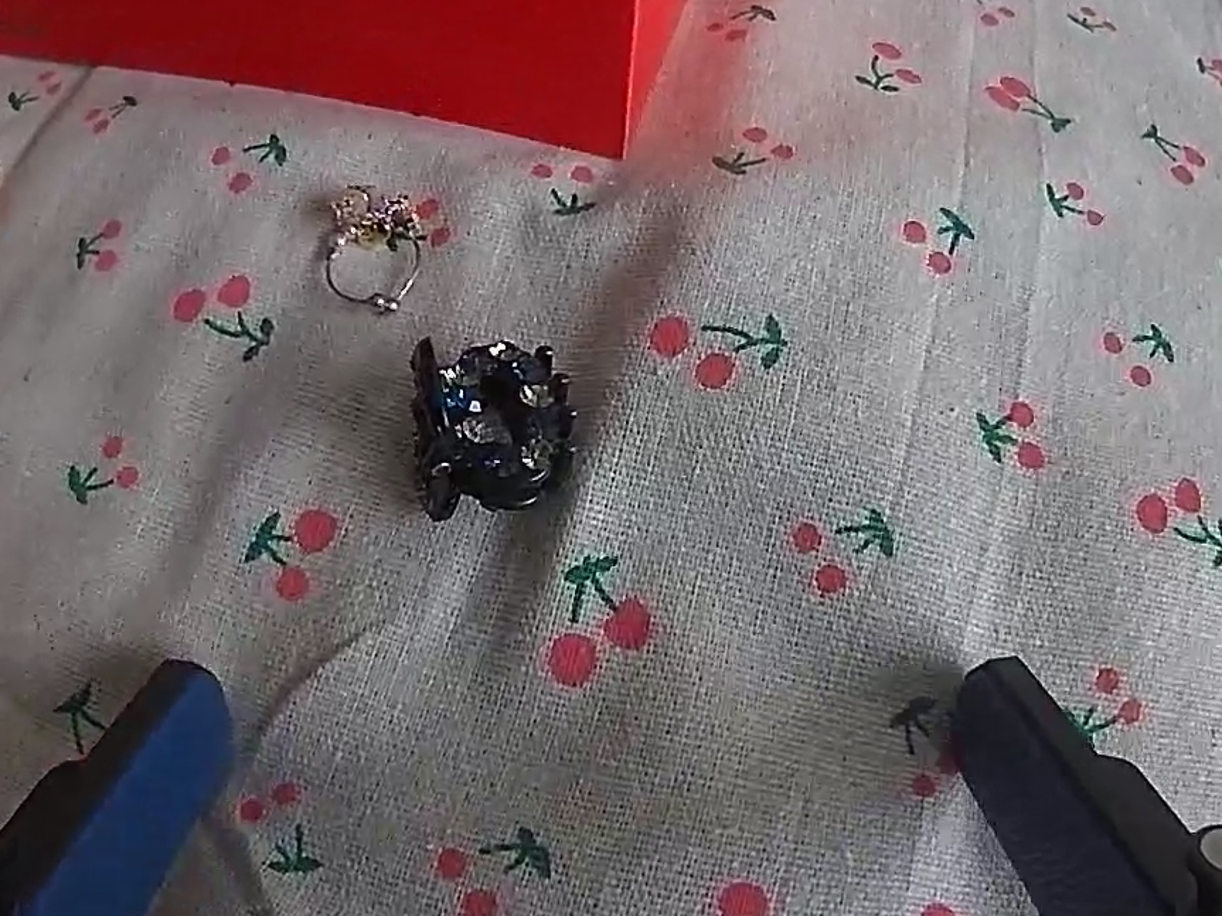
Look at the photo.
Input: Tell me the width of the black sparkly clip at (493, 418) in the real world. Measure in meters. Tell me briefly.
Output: The black sparkly clip at (493, 418) is roughly 0.020 meters across.
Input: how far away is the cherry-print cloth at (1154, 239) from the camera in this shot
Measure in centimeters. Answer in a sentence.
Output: In camera coordinates, the cherry-print cloth at (1154, 239) has a depth of 13.2 centimeters.
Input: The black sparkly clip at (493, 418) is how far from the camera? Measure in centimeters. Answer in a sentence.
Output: The black sparkly clip at (493, 418) sits 11.0 centimeters from the camera.
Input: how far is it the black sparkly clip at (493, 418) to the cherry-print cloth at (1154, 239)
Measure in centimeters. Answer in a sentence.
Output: The estimated distance from the cherry-print cloth at (1154, 239) to the black sparkly clip at (493, 418) is 12.1 centimeters.
